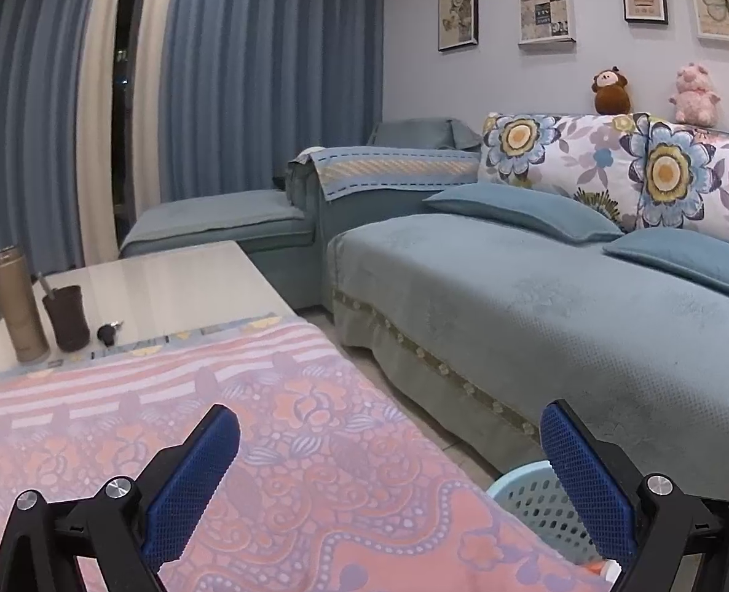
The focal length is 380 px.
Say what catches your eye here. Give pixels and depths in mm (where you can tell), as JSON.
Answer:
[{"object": "pink patterned cloth", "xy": [281, 486], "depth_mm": 275}, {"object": "dark cup", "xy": [65, 317], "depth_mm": 467}, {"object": "table", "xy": [157, 289], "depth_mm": 752}, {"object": "basket", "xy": [533, 501], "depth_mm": 461}, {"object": "gold flask", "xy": [19, 307]}]

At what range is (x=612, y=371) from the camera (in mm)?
446

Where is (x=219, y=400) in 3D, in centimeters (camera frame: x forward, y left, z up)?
(38.4, 16.1, -11.3)

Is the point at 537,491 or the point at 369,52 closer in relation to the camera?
the point at 537,491

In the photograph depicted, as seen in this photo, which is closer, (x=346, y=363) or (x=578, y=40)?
(x=346, y=363)

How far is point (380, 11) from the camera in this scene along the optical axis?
2.198m

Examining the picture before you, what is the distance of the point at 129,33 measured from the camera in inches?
64.47

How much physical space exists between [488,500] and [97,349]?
58.1 cm

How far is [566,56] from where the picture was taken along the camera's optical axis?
1187 millimetres

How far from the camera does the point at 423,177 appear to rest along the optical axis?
1.323 meters

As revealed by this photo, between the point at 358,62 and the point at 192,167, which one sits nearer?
the point at 192,167

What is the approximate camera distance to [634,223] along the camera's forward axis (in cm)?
88.2

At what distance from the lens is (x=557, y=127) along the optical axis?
1.063 meters

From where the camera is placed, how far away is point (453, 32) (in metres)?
1.684

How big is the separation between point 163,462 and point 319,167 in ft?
3.932

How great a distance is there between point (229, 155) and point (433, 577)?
2.384 meters

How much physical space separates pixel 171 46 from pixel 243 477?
8.096ft

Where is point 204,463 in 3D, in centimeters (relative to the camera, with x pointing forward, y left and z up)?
(8.5, 4.2, -4.3)
